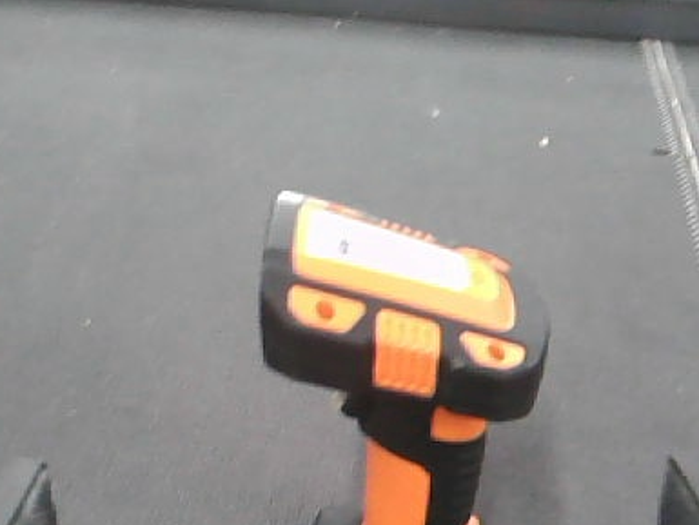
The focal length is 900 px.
Query: 700 millimetres — is the spot at pixel (411, 464) closer than that to the camera? (yes/no)
Result: yes
Query: depth from camera for the scanner gun at (398, 393)
Reply in plain English.
Result: Close to 290 millimetres.
Query: what's the gap in depth from the spot at pixel (365, 431) to the spot at pixel (414, 37)
Reply in plain English.
Result: 523 millimetres behind.
Query: What's the as-the-crow-flies distance from the scanner gun at (398, 393) to the spot at pixel (445, 311)? Reply in plain English.
Result: The distance is about 30 millimetres.
Query: Please compare the spot at pixel (483, 173) and the spot at pixel (445, 311) and say which is nearer to the camera. Reply in plain English.
Result: It looks like the spot at pixel (445, 311) is nearer.
Query: How much distance lies between the spot at pixel (483, 173) and the spot at pixel (135, 445), point to point? Reply in plain English.
Result: Straight line: 334 millimetres.
Query: how far is it the spot at pixel (485, 106) to the spot at pixel (365, 431)
Reply in plain English.
Result: They're about 468 millimetres apart.
